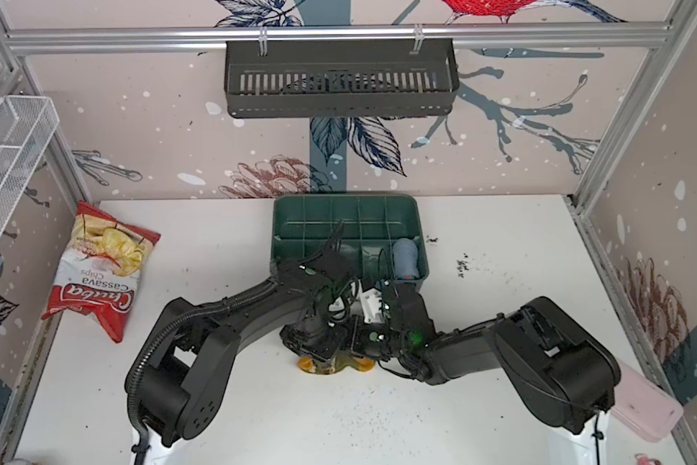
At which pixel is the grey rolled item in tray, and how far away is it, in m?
(405, 253), 1.040 m
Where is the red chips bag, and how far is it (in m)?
(105, 255), 1.052 m
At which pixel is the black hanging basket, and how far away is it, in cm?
(262, 82), 94.7 cm
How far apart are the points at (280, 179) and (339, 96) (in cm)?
25.3
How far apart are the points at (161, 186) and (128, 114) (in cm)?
19.9
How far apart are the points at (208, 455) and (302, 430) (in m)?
0.162
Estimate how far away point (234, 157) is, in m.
1.171
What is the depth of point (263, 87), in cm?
94.6
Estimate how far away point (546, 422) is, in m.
0.561
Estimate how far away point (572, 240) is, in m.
1.158
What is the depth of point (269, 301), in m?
0.646
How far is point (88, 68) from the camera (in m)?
1.005
